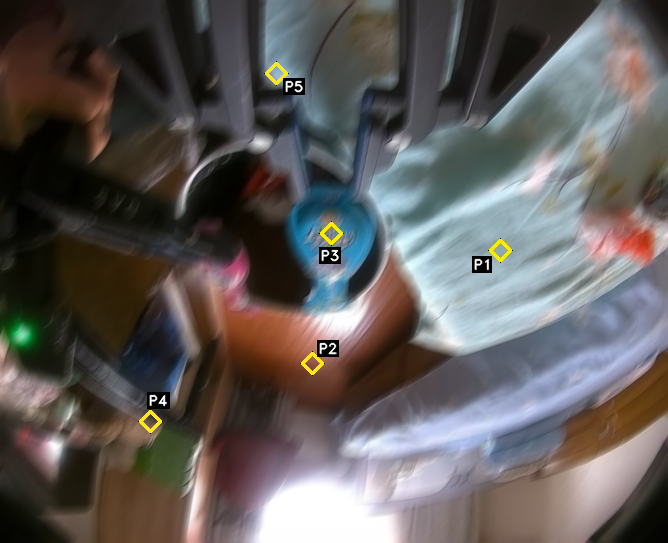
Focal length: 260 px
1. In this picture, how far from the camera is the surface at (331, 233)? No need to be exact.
Approximately 129 mm.
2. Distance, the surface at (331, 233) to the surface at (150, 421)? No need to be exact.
Approximately 1007 mm.
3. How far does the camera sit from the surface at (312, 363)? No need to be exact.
Approximately 1472 mm.
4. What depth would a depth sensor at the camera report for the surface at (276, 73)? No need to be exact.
Approximately 122 mm.
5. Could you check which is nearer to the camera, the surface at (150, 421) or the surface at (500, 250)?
The surface at (500, 250).
